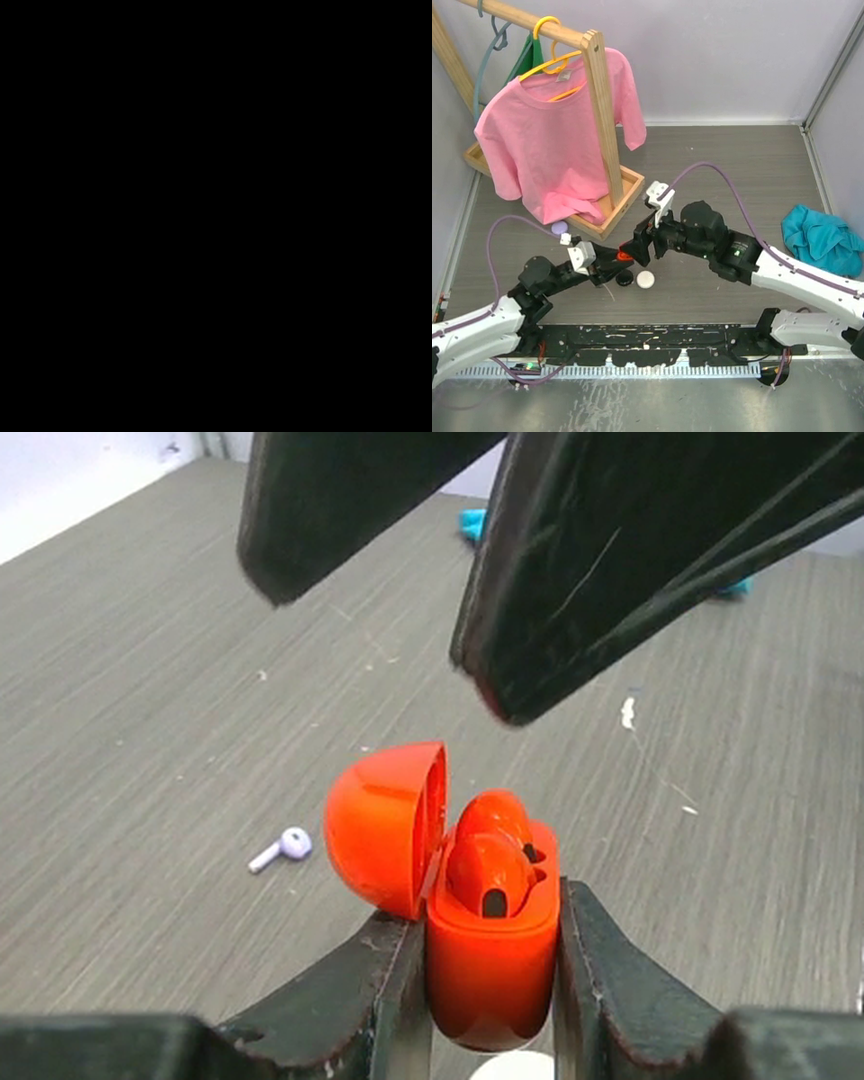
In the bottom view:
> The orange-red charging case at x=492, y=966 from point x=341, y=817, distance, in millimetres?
31
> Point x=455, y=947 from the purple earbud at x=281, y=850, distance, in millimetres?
306
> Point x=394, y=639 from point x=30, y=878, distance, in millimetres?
279
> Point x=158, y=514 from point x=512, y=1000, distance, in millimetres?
746
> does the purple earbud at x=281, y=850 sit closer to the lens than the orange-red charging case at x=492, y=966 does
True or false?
false
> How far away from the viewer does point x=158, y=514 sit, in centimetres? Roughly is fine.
75
